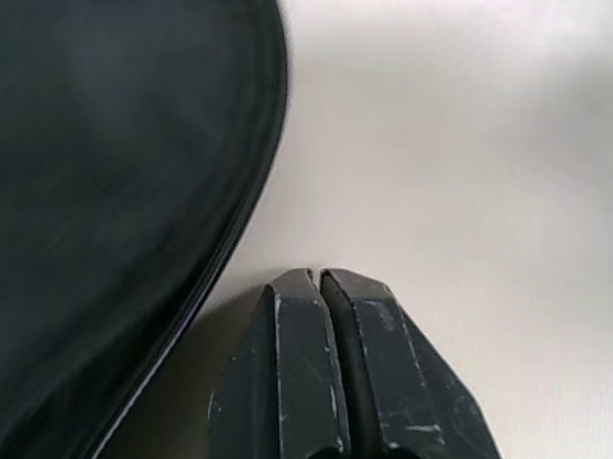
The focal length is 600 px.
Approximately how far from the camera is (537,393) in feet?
0.339

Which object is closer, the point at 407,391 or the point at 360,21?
the point at 407,391

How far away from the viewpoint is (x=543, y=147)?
13.6cm

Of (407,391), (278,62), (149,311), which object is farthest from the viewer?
(278,62)

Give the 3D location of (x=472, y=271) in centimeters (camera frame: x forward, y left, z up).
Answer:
(11.4, -3.1, -0.8)

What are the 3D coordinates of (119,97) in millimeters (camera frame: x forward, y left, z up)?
(114, 36, 26)

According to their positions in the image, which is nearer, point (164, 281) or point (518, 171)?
point (164, 281)

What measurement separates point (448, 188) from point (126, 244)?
0.065m

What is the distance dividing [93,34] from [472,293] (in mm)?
92

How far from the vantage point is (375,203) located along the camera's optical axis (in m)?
0.116

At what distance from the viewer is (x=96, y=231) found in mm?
98

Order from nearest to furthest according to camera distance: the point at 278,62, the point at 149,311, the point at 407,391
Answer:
the point at 407,391 → the point at 149,311 → the point at 278,62

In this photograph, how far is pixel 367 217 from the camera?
0.374ft

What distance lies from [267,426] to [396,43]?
0.349ft

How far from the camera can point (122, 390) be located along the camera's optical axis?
0.083 meters

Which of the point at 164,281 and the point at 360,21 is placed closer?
the point at 164,281

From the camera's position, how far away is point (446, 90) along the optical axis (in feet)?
0.455

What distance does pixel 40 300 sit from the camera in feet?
0.292

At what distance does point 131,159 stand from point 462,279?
0.211 ft

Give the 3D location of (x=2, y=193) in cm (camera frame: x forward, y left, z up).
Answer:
(9.9, 5.2, 0.6)

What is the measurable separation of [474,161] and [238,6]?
0.203 ft

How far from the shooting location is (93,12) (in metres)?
0.126

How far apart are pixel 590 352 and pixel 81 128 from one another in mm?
102
